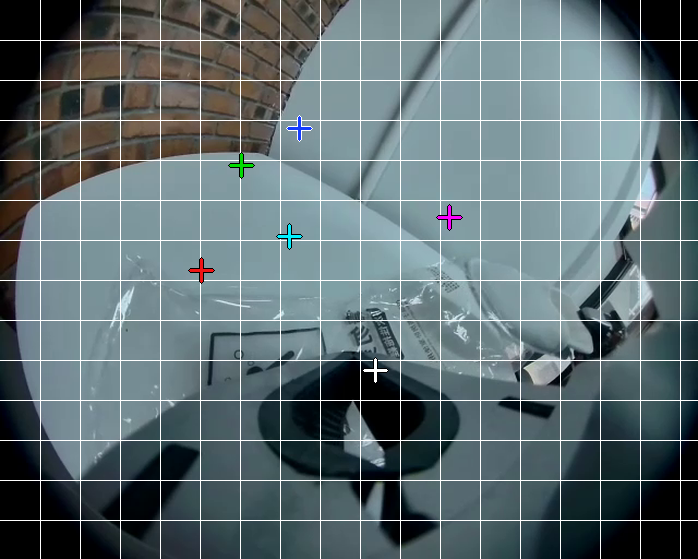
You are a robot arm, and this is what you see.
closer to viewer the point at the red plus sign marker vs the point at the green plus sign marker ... point at the red plus sign marker
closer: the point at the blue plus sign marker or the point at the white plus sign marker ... point at the white plus sign marker
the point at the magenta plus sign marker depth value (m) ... 0.469
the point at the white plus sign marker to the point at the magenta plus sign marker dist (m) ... 0.549
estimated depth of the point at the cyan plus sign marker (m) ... 0.186
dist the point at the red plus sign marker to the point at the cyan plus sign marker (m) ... 0.104
